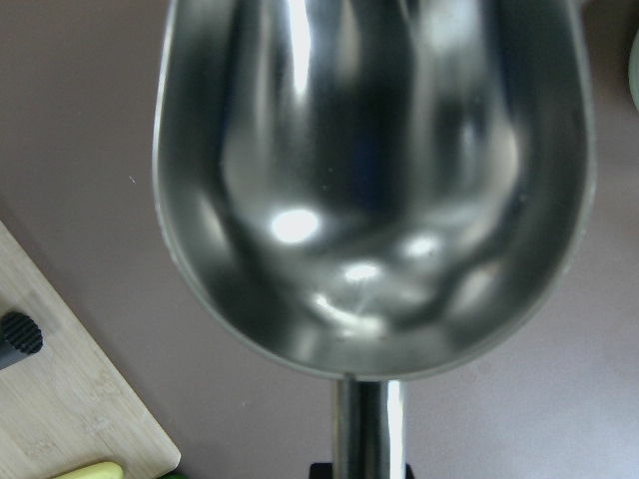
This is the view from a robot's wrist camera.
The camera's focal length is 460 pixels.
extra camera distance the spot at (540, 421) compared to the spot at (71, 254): 6.8 cm.
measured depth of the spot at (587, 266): 37.0 cm.
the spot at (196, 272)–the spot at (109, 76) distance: 25.9 cm.
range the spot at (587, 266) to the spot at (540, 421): 14.0 cm.
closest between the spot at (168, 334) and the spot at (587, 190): The spot at (587, 190).
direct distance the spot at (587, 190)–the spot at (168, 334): 31.1 cm.
